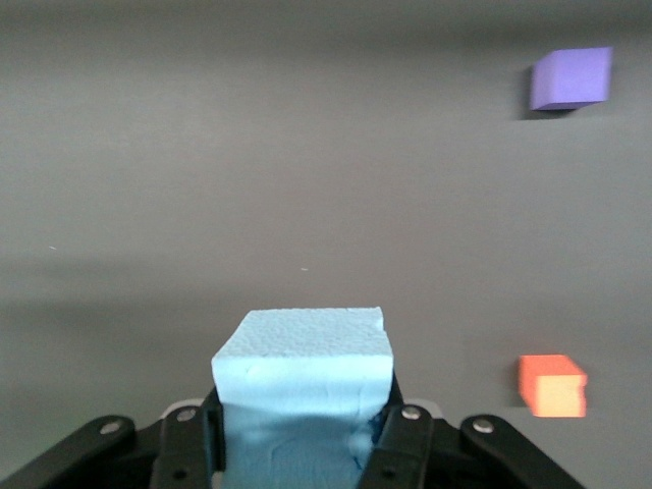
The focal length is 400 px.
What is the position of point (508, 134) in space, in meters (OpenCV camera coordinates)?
(0.246, -0.152, 0.536)

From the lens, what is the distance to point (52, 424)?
709mm

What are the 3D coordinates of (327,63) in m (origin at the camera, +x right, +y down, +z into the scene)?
(-0.002, -0.254, 0.546)

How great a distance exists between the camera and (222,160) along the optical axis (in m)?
0.587

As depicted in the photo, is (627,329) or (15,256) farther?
(15,256)

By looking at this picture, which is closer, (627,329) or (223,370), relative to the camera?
(223,370)

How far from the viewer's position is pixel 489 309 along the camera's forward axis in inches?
22.92

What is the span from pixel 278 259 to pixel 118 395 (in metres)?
0.384

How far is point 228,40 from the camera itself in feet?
1.821

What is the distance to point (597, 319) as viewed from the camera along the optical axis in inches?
22.34

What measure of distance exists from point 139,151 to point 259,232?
0.222m

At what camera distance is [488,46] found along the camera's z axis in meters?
0.519

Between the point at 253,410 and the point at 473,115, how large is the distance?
20.15 inches

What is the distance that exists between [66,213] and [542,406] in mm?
774

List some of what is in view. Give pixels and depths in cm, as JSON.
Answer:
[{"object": "blue block", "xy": [306, 372], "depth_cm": 14.3}, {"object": "purple block", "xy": [569, 78], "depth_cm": 46.3}, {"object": "orange block", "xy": [551, 385], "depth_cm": 53.4}]

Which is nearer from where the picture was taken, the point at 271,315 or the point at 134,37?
the point at 271,315

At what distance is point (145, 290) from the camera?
640 mm

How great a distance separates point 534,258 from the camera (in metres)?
0.562
